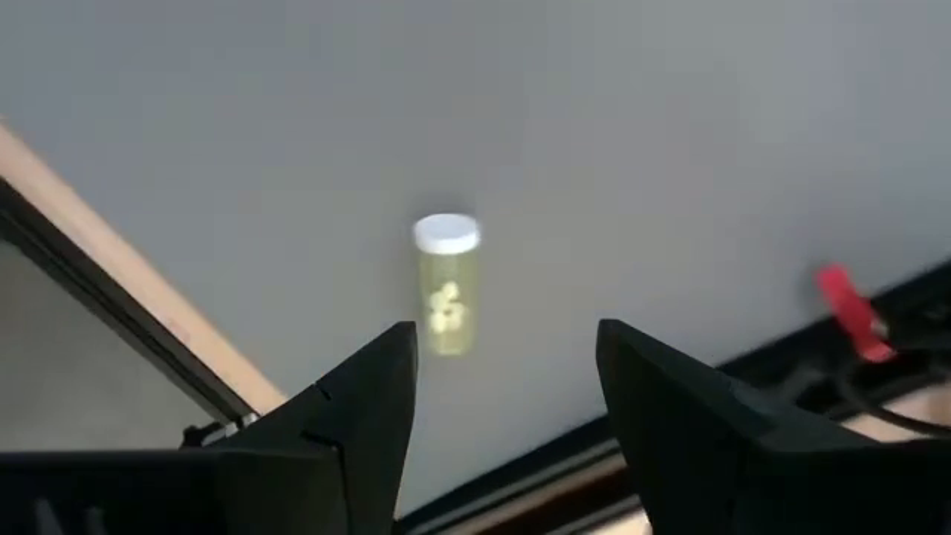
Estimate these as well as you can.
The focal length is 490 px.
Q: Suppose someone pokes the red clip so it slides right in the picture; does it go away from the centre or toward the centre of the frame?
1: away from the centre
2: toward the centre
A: 1
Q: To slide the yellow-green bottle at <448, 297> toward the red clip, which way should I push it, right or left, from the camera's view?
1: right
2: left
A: 1
